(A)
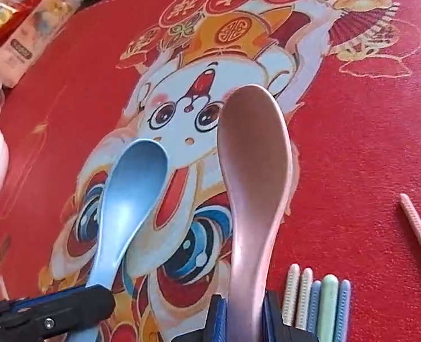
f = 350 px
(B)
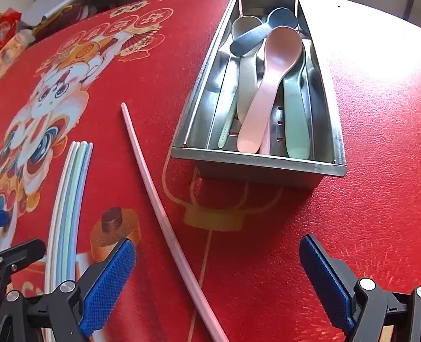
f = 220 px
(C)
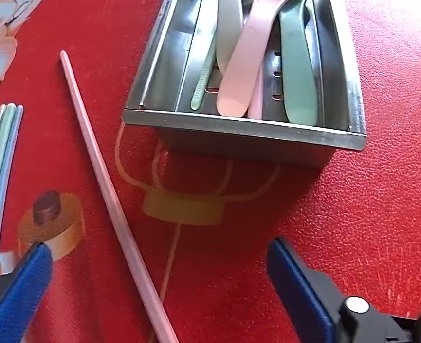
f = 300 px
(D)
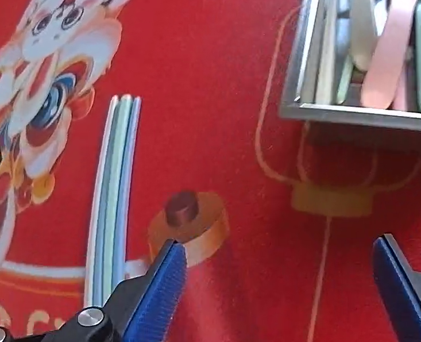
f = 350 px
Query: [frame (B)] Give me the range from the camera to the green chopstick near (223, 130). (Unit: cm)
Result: 16.6 centimeters.
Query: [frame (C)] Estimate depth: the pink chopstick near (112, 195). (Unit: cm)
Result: 14.3 centimeters.
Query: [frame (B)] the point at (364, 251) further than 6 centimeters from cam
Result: Yes.
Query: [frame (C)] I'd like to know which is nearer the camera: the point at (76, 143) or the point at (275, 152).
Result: The point at (275, 152).
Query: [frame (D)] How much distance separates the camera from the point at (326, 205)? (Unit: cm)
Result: 16.0 centimeters.
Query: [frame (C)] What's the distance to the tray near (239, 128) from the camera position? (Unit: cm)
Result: 10.9 centimeters.
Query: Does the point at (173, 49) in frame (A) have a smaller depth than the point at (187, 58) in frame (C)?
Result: No.
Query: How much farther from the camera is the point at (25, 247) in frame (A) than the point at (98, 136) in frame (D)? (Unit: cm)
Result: 8.5 centimeters.
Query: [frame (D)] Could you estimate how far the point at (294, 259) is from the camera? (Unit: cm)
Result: 15.7 centimeters.
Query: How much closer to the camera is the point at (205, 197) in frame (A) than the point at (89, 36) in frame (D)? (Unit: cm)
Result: 5.9 centimeters.
